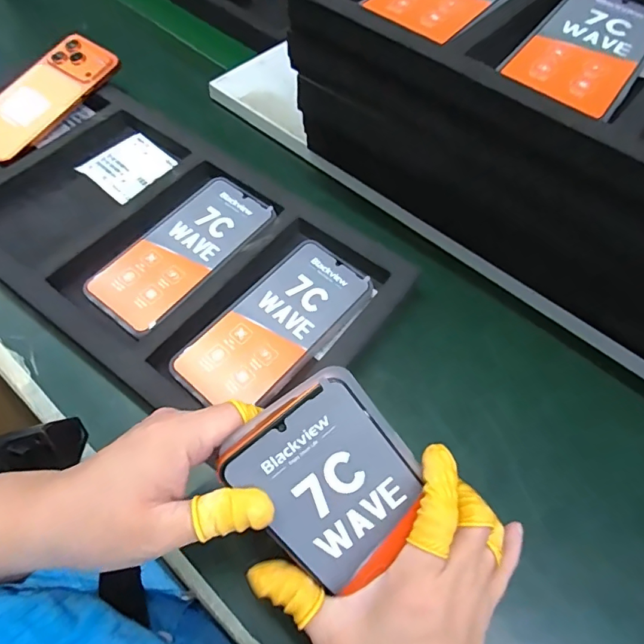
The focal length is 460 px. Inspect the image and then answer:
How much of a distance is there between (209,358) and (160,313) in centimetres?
5.9

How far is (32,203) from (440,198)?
37.4 centimetres

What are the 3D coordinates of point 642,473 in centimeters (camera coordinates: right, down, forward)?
(24.0, 11.4, 33.9)

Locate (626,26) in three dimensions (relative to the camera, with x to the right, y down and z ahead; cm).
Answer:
(22.5, -21.8, 33.8)

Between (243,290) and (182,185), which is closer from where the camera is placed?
(243,290)

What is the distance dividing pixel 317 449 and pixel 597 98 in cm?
28.0

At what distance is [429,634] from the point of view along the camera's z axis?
207mm

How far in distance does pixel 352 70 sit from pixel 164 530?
32.3cm

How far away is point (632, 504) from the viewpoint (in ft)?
1.071

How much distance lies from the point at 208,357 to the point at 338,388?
0.546 feet

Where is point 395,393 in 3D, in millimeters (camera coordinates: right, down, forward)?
(59, 57, 366)

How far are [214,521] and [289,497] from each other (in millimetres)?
37

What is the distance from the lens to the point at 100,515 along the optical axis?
0.663 ft

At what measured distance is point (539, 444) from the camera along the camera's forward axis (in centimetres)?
34.3

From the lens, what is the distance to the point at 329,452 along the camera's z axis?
223 millimetres

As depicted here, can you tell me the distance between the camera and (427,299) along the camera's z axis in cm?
40.3

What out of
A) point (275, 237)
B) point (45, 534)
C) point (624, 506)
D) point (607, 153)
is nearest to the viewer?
point (45, 534)

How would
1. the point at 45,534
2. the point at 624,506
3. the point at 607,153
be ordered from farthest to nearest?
the point at 624,506, the point at 607,153, the point at 45,534

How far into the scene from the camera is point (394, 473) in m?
0.233

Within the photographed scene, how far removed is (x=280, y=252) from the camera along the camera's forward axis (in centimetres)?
40.1

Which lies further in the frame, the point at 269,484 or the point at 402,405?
the point at 402,405

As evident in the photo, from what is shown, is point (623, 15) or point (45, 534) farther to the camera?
point (623, 15)

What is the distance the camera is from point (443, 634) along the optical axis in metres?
0.209
